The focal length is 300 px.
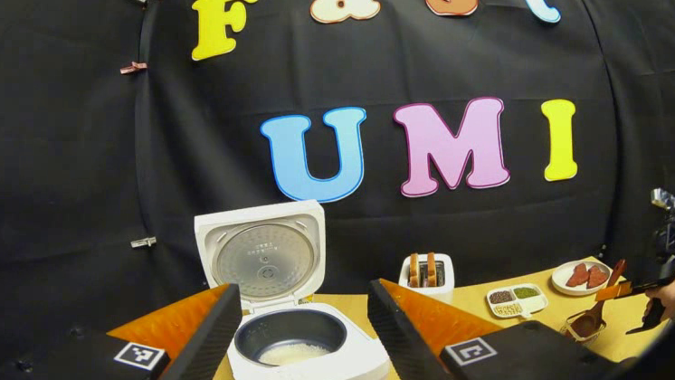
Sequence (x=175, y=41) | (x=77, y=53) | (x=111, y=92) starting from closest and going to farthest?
(x=77, y=53) < (x=111, y=92) < (x=175, y=41)

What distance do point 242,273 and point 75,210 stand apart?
0.619 m

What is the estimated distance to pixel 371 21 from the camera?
2.608ft

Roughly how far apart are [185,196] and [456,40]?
112.4 centimetres

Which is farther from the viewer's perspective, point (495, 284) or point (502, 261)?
point (502, 261)

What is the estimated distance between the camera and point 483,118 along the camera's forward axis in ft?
2.596

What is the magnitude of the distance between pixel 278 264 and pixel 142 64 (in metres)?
1.010

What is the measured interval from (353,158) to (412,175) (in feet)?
0.618

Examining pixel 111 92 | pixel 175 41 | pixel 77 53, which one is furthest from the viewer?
pixel 175 41

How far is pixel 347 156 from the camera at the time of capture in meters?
0.874

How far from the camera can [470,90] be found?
30.88 inches

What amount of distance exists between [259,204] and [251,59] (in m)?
0.564

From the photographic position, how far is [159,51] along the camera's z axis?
34.06 inches

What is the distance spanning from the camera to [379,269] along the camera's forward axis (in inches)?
35.94

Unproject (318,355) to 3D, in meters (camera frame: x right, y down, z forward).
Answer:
(-0.024, 0.396, 0.517)

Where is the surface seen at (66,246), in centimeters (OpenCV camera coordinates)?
(-78.4, 23.7, 56.7)

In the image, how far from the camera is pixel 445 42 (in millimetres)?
768

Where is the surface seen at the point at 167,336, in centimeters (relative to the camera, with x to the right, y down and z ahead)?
(-6.1, 6.8, 8.5)

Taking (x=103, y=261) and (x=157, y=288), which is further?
(x=157, y=288)

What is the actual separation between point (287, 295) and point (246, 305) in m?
0.091

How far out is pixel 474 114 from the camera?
2.602 feet

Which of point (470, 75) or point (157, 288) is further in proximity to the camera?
point (157, 288)

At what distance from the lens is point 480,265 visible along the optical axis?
86.7 centimetres
